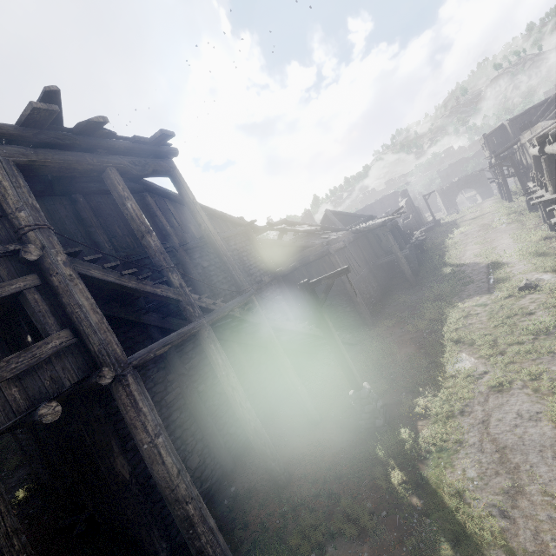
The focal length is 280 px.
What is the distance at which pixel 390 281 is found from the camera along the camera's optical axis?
22.2 m

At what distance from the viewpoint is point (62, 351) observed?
5285 millimetres

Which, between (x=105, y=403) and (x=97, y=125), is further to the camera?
(x=105, y=403)

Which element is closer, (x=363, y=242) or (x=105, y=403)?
(x=105, y=403)

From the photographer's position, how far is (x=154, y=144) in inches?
334

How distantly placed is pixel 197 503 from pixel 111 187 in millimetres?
7690

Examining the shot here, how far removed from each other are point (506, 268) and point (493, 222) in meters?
12.6

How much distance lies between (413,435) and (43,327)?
28.4 feet

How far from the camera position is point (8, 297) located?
511cm

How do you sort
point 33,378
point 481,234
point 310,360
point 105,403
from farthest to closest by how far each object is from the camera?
point 481,234, point 310,360, point 105,403, point 33,378

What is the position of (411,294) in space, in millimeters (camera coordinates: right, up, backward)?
(8522, -1083, -17766)

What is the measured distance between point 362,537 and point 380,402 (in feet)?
11.4

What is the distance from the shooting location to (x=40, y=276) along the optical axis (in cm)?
552

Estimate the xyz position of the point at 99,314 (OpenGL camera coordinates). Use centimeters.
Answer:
(-371, -77, -578)

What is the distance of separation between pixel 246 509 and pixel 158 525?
7.14ft

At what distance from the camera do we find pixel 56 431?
317 inches

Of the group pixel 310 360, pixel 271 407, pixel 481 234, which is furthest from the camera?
pixel 481 234

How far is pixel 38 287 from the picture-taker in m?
5.43

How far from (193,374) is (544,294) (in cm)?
1318

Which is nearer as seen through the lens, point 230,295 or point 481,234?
point 230,295

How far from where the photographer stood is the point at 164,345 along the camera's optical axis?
6.55 metres

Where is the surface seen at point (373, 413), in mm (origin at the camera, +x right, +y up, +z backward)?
(2729, -3840, -7902)

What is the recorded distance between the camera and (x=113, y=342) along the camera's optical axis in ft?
18.9
